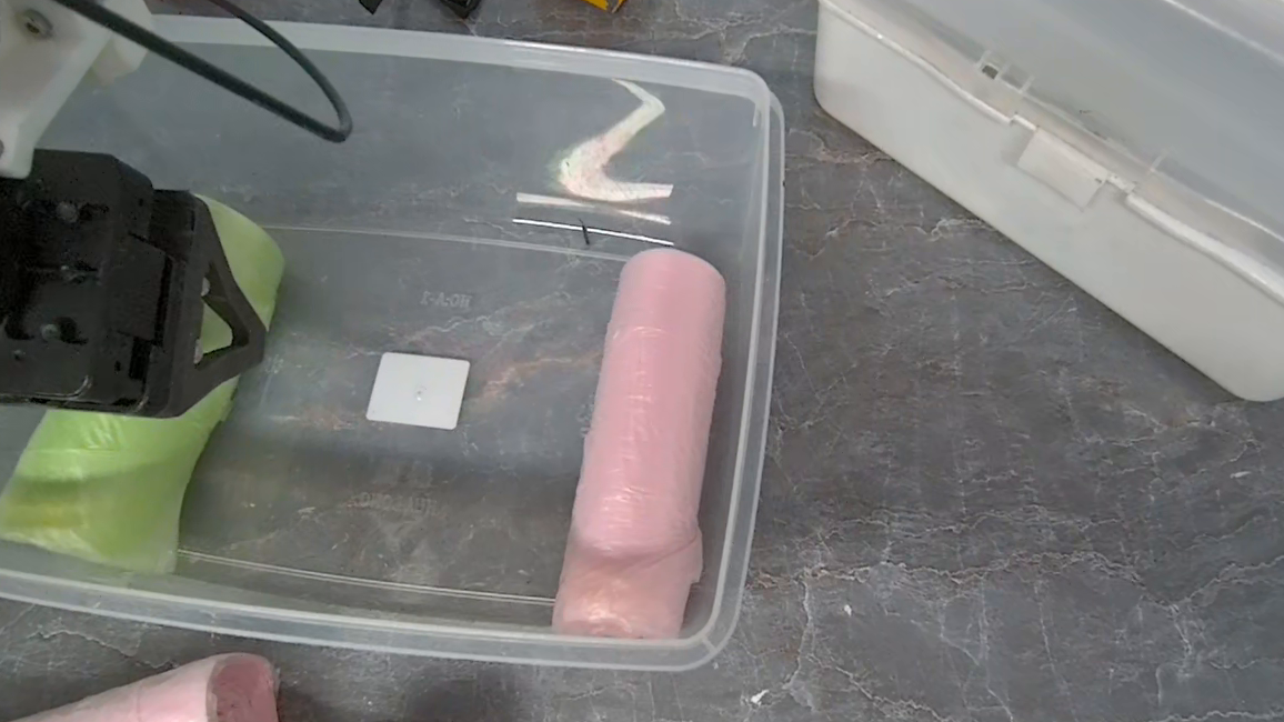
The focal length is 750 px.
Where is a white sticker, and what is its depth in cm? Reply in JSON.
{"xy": [415, 387], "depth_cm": 33.3}
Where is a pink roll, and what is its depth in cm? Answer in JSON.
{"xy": [643, 437], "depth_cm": 27.9}
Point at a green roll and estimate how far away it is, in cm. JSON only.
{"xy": [116, 481], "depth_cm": 28.0}
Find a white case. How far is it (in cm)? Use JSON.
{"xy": [1210, 137], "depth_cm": 25.3}
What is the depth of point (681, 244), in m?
0.354
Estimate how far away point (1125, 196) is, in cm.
28.3
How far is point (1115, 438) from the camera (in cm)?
32.3
